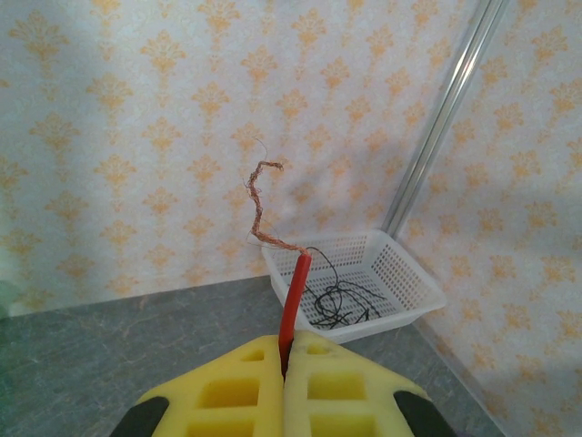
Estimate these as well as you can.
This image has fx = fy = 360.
closer to camera: the spot at x=439, y=247 or the spot at x=19, y=123?
Options: the spot at x=19, y=123 | the spot at x=439, y=247

the spot at x=19, y=123

closer to camera: the spot at x=94, y=174 or the basket at x=409, y=283?
Options: the spot at x=94, y=174 | the basket at x=409, y=283

the spot at x=94, y=174

closer to camera: the spot at x=539, y=234 or the spot at x=371, y=269?
Options: the spot at x=371, y=269 | the spot at x=539, y=234

the spot at x=539, y=234

closer to camera: the spot at x=353, y=18 or the spot at x=392, y=170?
Options: the spot at x=392, y=170 | the spot at x=353, y=18

the spot at x=353, y=18

What is the true 3D distance from the basket at x=409, y=283 to the spot at x=439, y=247?
Options: 4.2 inches | 2.0 inches | 8.8 inches

4.2 inches

Taking depth into account, what's the distance between the spot at x=371, y=269 and the spot at x=94, y=174?
Options: 26.3 inches | 44.3 inches | 15.6 inches | 9.3 inches

26.3 inches

